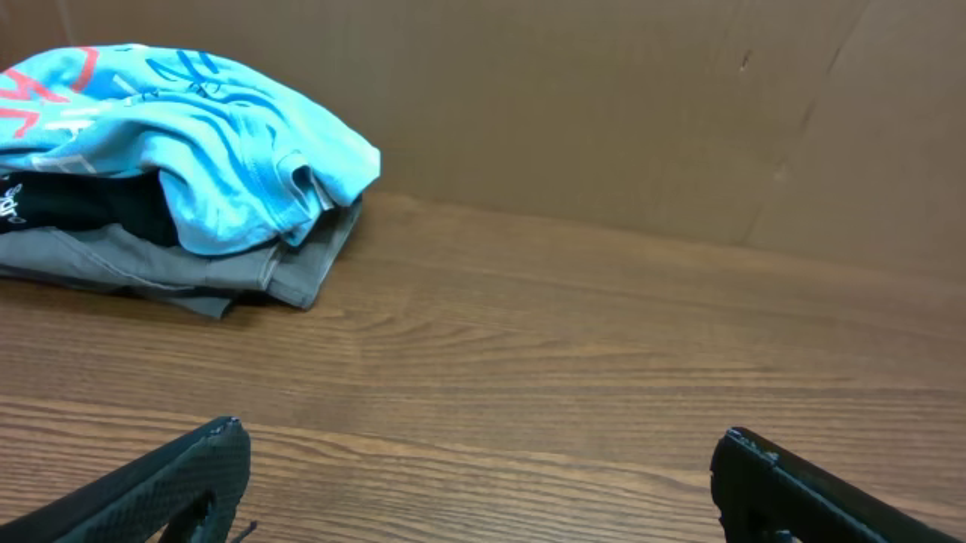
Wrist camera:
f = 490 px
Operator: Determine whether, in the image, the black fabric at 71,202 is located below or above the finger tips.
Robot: Above.
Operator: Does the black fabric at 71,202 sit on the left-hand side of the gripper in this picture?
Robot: Yes.
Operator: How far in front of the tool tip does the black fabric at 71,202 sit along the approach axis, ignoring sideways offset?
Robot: 25.0 centimetres.
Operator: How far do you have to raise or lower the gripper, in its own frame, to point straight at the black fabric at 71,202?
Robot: Down by 3.2 centimetres.
